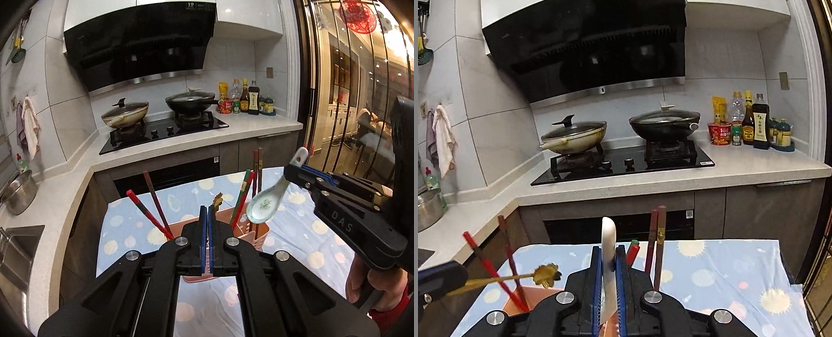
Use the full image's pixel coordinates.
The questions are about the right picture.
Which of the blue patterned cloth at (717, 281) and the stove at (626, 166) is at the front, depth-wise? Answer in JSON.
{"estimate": "blue patterned cloth"}
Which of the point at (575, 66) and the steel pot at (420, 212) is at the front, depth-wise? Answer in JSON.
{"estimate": "steel pot at (420, 212)"}
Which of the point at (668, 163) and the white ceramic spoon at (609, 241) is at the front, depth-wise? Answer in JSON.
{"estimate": "white ceramic spoon at (609, 241)"}
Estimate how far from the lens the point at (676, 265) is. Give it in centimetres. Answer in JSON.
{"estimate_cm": 44}
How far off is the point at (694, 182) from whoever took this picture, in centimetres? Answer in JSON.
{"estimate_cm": 73}
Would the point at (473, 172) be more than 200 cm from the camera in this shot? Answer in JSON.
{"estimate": false}
